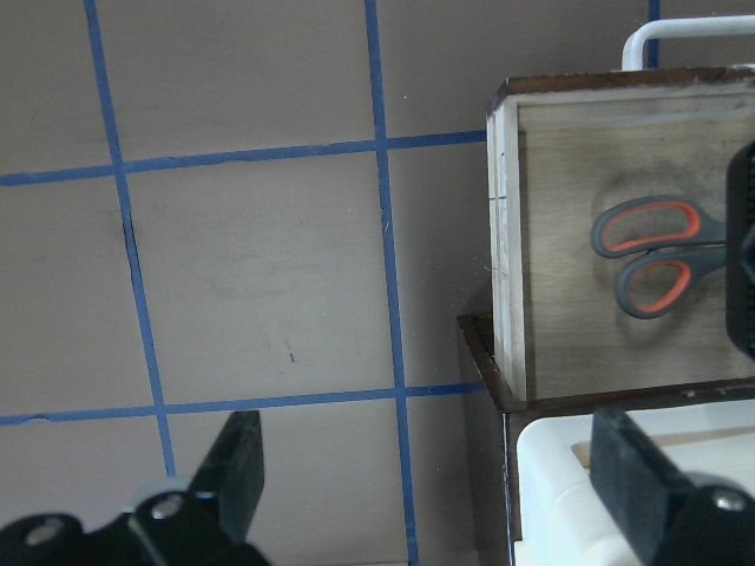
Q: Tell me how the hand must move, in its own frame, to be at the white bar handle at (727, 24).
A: Right 19.3 cm; up 15.7 cm; forward 21.9 cm
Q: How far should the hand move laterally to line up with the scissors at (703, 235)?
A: Right 20.1 cm
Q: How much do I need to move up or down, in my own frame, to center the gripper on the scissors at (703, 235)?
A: Up 2.5 cm
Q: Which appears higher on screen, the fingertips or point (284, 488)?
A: The fingertips
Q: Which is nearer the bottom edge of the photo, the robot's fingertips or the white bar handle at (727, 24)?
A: The robot's fingertips
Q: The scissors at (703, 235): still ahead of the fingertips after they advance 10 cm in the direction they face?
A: Yes
